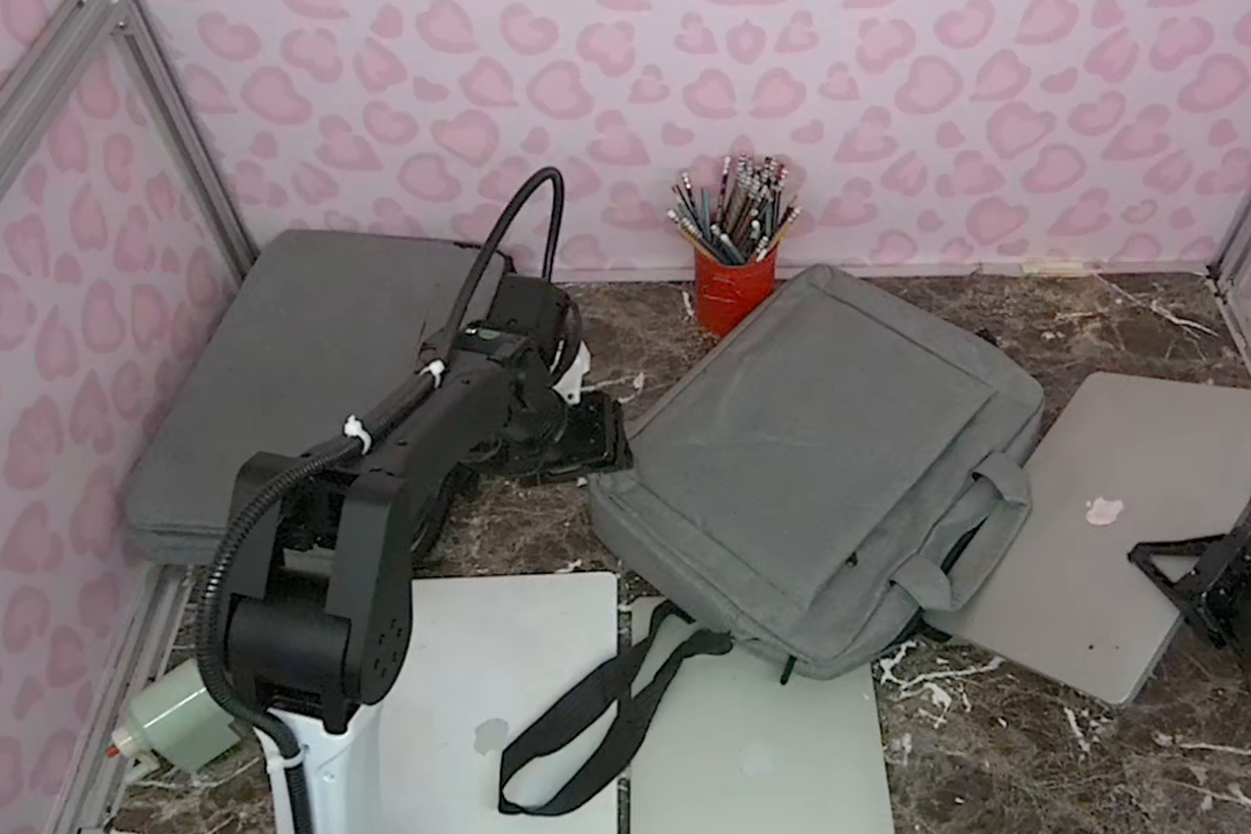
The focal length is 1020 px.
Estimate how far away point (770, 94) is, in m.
1.086
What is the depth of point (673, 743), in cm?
87.6
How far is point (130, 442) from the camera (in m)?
1.026
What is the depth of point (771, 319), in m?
1.108
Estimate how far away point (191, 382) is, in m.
1.083
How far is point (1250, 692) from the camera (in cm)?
90.4
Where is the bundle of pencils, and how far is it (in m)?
(737, 222), 1.113 m
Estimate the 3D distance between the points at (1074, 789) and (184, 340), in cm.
99.7
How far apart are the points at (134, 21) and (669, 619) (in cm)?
76.2
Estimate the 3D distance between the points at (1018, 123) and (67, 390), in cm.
98.6
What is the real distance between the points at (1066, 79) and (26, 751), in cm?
116.1
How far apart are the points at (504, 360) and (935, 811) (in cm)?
51.2
